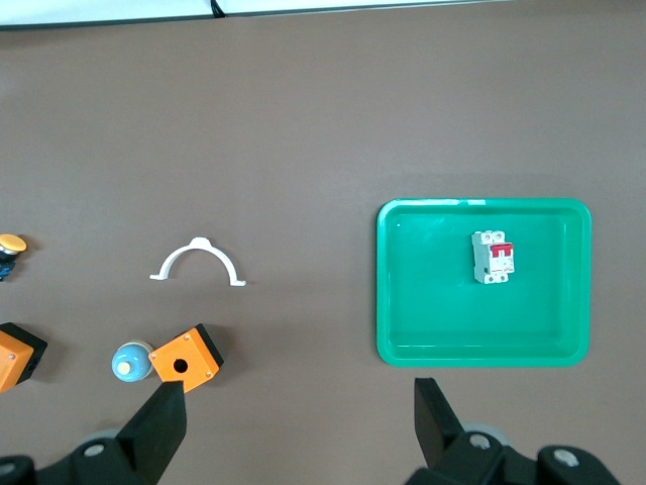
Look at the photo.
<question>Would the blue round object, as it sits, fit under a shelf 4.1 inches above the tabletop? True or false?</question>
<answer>true</answer>
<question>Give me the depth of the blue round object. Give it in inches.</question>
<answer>It's 24 inches away.</answer>
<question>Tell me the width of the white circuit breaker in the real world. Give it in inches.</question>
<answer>Best guess: 2 inches.</answer>
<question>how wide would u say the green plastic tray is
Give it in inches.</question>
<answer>About 13 inches across.</answer>
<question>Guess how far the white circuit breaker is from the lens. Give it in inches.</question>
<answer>Somewhere near 22 inches.</answer>
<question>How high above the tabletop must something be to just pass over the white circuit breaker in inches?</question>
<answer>Its top is 3 inches up.</answer>
